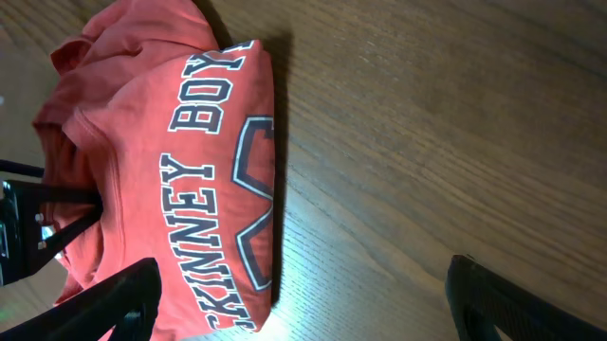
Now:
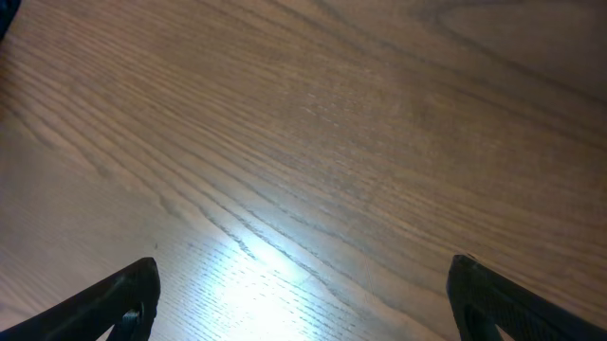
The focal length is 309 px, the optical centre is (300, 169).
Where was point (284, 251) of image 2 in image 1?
[323, 210]
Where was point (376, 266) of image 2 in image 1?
[421, 233]
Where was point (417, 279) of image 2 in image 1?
[464, 250]
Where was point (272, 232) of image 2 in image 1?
[313, 189]
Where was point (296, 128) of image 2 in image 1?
[350, 79]
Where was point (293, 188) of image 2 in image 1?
[340, 145]
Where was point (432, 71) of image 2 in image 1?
[515, 25]
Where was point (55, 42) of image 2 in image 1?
out of view
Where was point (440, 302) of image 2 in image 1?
hidden
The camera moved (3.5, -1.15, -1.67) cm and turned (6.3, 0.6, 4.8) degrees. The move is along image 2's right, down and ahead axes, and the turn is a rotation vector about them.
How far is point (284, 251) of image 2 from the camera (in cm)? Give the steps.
In image 1: (323, 210)
Lens distortion: small
With the camera's turn undone = (323, 210) rotated by (-6.3, -0.6, -4.8) degrees = (325, 243)
Parallax in x = 325 - 284 = 41 px
Pixels from centre = 325 - 300 = 25 px
Depth = (focal length × move right - pixels from centre × move ahead) / parallax = (309 × 3.5 - 25 × (-1.67)) / 41 = (1081.5 - (-41.75)) / 41 = 1123.25 / 41 = 27.4 cm
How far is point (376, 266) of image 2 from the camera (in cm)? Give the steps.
In image 1: (421, 233)
Lens distortion: small
With the camera's turn undone = (421, 233) rotated by (-6.3, -0.6, -4.8) degrees = (427, 258)
Parallax in x = 427 - 376 = 51 px
Pixels from centre = 427 - 300 = 127 px
Depth = (focal length × move right - pixels from centre × move ahead) / parallax = (309 × 3.5 - 127 × (-1.67)) / 51 = (1081.5 - (-212.09)) / 51 = 1293.59 / 51 = 25.4 cm
